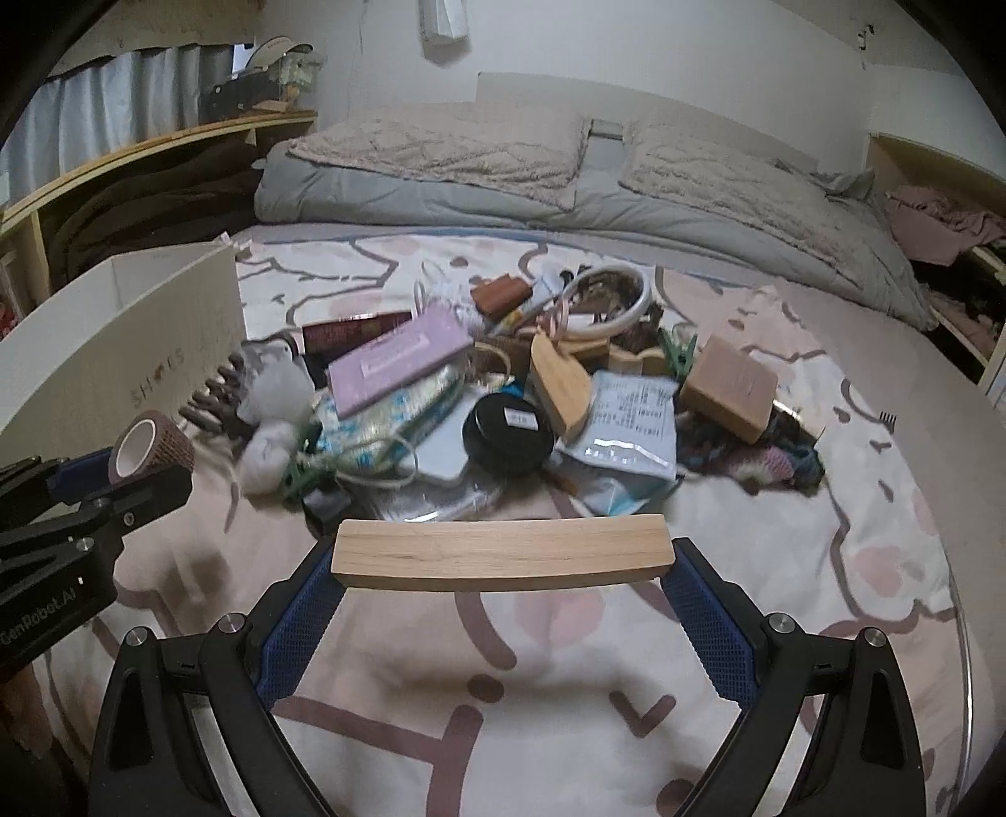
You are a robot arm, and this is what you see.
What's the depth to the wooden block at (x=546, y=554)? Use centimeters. 10.1
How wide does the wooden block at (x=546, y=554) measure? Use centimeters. 1.9
